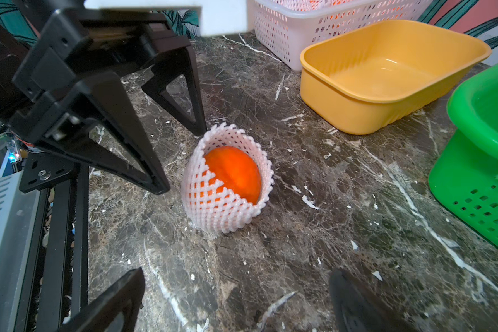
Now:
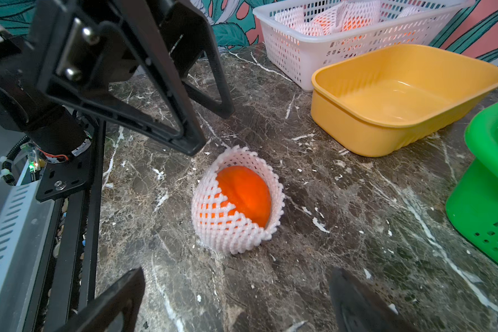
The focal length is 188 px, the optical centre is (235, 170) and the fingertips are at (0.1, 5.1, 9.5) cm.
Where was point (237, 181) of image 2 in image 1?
[226, 160]
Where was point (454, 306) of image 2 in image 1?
[433, 269]
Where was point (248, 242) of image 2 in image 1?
[238, 218]
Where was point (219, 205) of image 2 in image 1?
[208, 182]
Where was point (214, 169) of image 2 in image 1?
[201, 147]
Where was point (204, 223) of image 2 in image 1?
[193, 203]
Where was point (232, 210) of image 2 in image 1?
[220, 186]
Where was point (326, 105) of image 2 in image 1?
[314, 83]
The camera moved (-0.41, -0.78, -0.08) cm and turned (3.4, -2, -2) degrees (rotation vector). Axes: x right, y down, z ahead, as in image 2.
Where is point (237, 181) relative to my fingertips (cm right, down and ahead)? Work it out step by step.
In image 1: (226, 160)
Lens distortion: small, but non-square pixels can throw off triangulation
Depth ≈ 17.6 cm
Right of the camera ≈ 0.3 cm
Down from the camera ≈ 0.9 cm
From the fingertips = (right, down, depth) - fingertips = (0.3, 0.9, 17.6) - (0.1, 5.1, 9.5) = (0.2, -4.2, 8.1) cm
Between the fingers? no
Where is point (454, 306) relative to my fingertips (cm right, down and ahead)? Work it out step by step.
In image 1: (433, 269)
Lens distortion: small, but non-square pixels can throw off triangulation
Depth ≈ 16.2 cm
Right of the camera ≈ 19.1 cm
Down from the camera ≈ 10.9 cm
From the fingertips = (right, down, depth) - fingertips = (19.1, 10.9, 16.2) - (0.1, 5.1, 9.5) = (19.0, 5.8, 6.7) cm
Between the fingers? no
